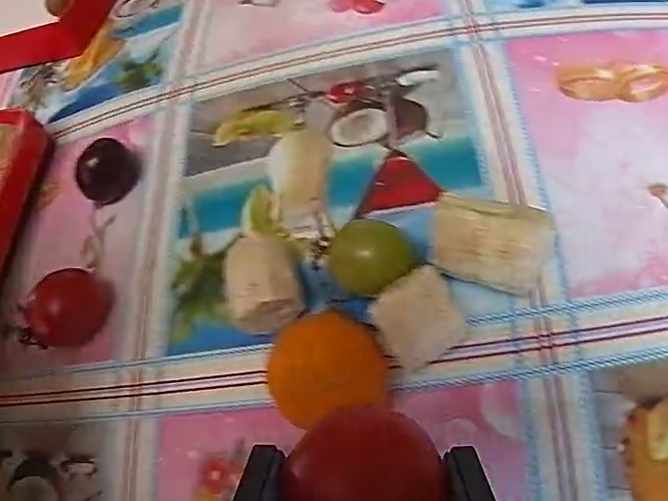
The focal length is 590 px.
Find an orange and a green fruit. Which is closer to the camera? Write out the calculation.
Orange: pixel (325, 363), depth ≈ 16.2 cm
Green fruit: pixel (368, 252), depth ≈ 18.3 cm
Comparison: 16.2 < 18.3
Closer: orange
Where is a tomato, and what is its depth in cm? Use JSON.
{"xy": [362, 483], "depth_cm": 10.4}
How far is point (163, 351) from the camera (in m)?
0.21
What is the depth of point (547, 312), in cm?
18.4
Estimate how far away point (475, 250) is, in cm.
17.2
